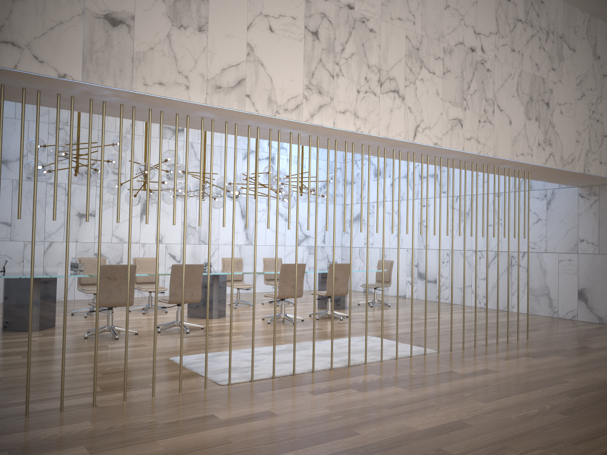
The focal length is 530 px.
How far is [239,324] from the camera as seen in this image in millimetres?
8435

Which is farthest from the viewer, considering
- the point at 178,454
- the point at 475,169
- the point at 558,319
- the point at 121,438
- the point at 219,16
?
the point at 558,319

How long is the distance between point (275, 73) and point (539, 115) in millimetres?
4363

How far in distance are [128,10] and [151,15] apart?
179 millimetres

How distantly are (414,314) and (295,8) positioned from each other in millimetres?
6787

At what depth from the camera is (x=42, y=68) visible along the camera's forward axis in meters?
3.76

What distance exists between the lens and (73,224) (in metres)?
11.3

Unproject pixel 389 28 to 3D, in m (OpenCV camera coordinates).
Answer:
(0.93, -2.17, 5.73)

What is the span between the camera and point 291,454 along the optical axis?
3.32 metres

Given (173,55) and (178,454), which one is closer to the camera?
(178,454)

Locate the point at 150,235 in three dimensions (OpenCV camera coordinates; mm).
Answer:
(-3583, 187, 12292)

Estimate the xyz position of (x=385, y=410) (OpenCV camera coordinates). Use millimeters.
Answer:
(662, 1475, 4241)

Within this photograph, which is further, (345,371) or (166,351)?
(166,351)

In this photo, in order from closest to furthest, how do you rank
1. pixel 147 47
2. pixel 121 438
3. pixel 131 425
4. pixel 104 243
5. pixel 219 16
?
pixel 121 438 → pixel 131 425 → pixel 147 47 → pixel 219 16 → pixel 104 243

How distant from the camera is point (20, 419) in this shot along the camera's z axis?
3.84 metres

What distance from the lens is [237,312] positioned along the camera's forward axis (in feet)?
32.5

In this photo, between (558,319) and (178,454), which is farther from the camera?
(558,319)

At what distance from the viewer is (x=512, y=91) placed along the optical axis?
7.01m

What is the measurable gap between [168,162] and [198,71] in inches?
157

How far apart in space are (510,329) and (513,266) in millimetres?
2724

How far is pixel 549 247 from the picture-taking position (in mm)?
10299

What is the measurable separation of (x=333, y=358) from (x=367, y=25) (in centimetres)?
369

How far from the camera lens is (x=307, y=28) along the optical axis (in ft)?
16.7
